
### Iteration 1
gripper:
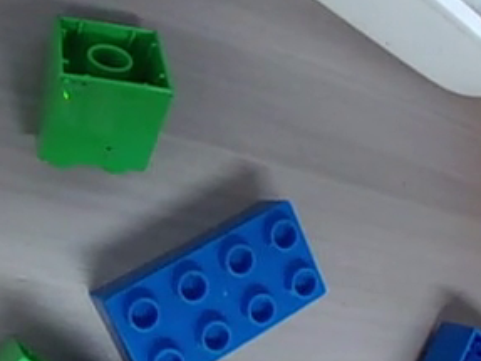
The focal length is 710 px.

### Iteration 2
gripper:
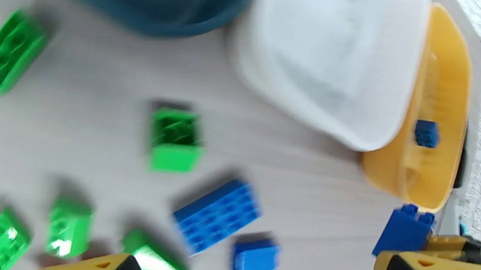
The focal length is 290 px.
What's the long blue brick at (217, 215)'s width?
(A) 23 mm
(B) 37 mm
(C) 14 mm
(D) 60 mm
B
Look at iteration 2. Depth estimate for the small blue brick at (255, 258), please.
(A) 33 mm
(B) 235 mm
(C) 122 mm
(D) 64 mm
B
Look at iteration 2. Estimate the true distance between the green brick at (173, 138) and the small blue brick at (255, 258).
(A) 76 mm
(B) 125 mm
B
